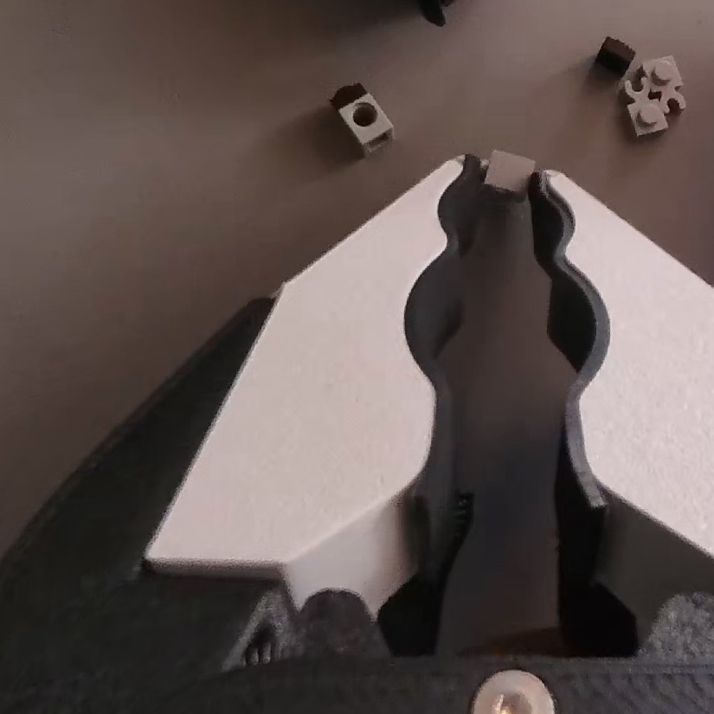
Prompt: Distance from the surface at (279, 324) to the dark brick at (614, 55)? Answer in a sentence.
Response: A straight line from the dark brick at (614, 55) to the surface at (279, 324) would be 0.105m long.

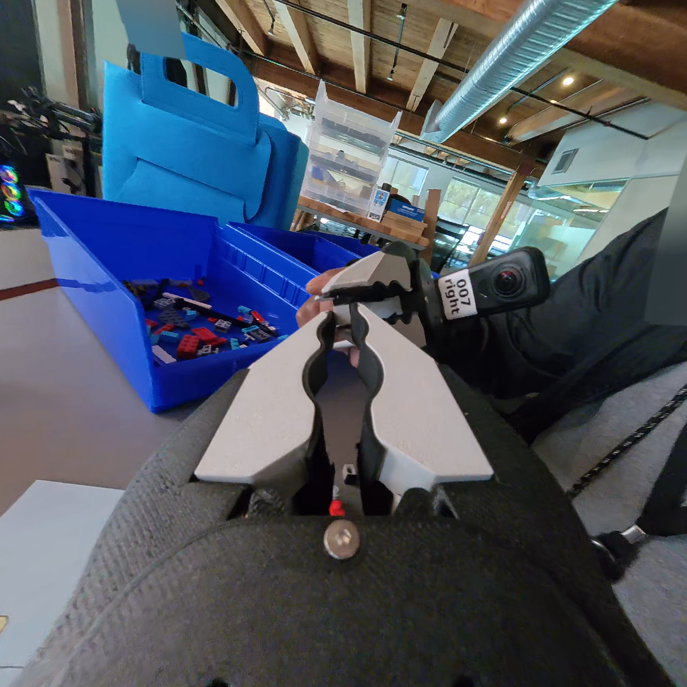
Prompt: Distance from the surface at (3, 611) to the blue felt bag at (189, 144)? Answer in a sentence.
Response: A straight line from the blue felt bag at (189, 144) to the surface at (3, 611) would be 0.575m long.

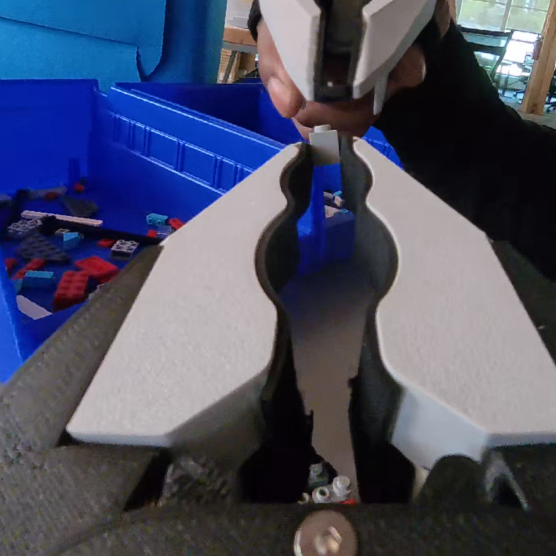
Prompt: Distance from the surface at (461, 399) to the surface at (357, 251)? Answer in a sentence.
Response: A straight line from the surface at (357, 251) to the surface at (461, 399) would be 0.050m long.

